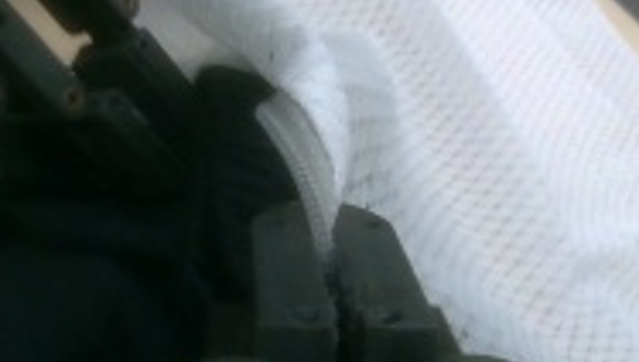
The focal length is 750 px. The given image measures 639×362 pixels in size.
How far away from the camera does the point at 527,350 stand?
295 millimetres

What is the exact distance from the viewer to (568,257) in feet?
1.071

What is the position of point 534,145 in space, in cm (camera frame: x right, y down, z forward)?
(10.1, -1.7, 36.6)

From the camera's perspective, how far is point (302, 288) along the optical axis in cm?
8.7

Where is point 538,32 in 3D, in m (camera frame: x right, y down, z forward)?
(0.118, -0.081, 0.423)

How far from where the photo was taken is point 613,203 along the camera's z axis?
1.198ft

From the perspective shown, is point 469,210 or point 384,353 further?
point 469,210

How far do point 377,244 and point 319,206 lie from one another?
1.7 centimetres

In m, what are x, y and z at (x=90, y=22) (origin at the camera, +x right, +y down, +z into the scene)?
(-0.065, -0.045, 0.206)

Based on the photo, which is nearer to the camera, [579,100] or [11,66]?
[11,66]

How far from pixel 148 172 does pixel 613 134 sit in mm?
278

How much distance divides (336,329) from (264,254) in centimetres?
1.5

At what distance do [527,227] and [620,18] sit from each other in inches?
7.76

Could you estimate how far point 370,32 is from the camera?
14.08 inches

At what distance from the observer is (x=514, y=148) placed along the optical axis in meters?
0.348

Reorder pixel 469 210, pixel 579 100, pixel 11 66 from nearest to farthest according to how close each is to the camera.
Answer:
pixel 11 66 < pixel 469 210 < pixel 579 100

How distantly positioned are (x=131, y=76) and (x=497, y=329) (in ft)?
0.571

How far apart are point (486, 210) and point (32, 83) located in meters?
0.212

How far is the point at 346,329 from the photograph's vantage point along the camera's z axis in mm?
84

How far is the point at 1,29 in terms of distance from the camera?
0.527 ft

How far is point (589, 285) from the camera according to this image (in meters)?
0.324

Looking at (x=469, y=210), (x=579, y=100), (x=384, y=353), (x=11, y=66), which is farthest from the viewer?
(x=579, y=100)
